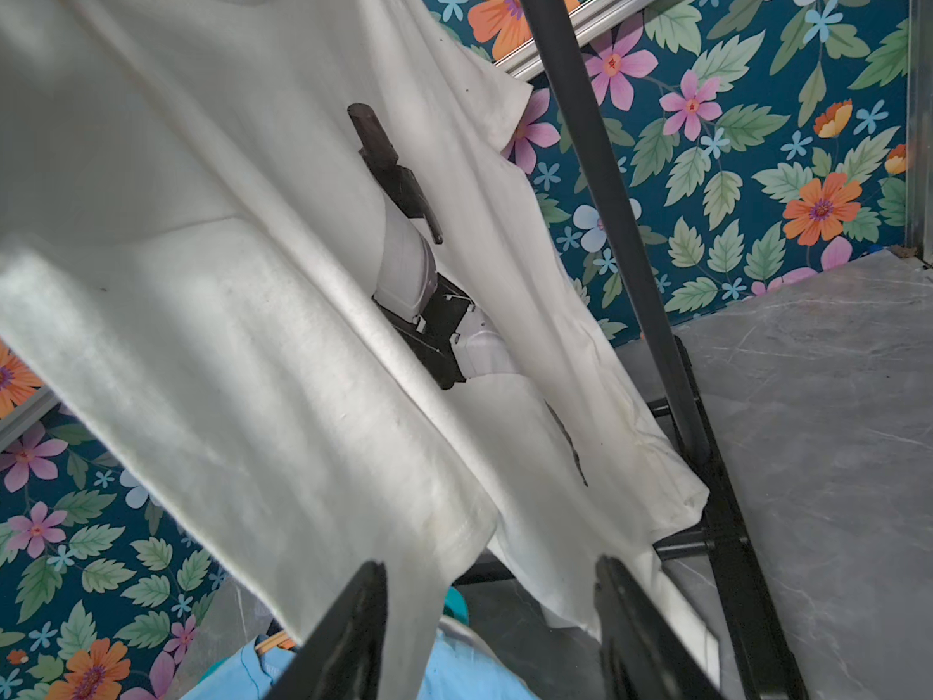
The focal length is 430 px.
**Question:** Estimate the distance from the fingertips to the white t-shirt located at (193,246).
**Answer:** Estimated at 13.7 cm.

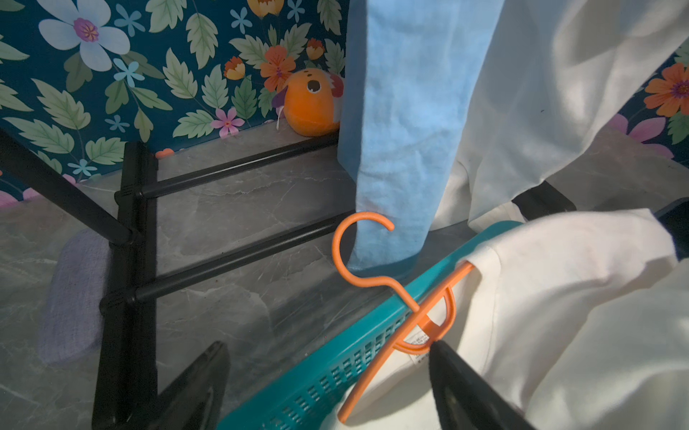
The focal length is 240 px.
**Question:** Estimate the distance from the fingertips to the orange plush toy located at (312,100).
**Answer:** Estimated at 37.1 cm.

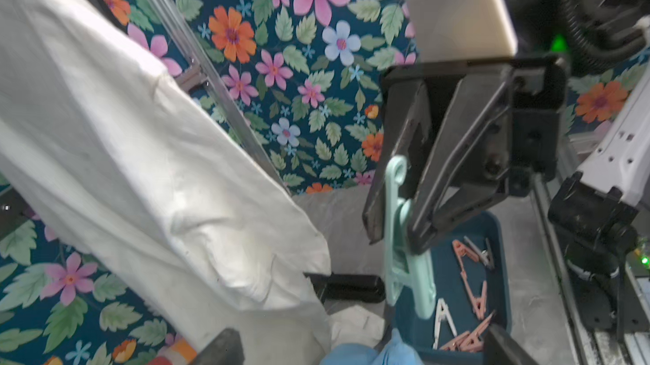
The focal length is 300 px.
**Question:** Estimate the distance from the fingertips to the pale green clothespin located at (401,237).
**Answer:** Estimated at 4.8 cm.

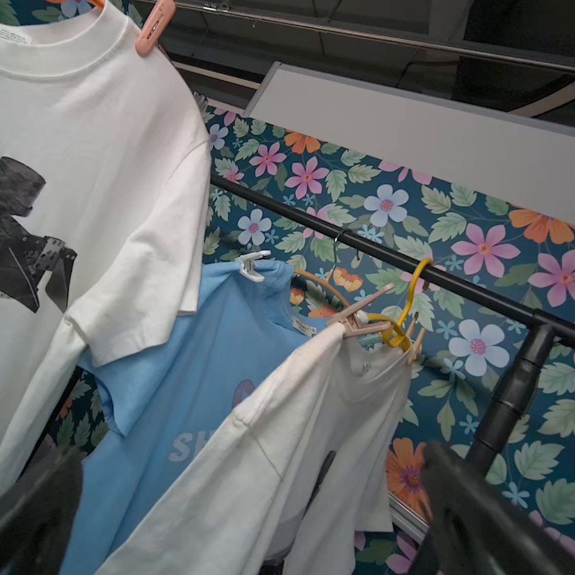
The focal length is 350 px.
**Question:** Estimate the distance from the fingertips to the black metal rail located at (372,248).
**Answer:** Estimated at 39.9 cm.

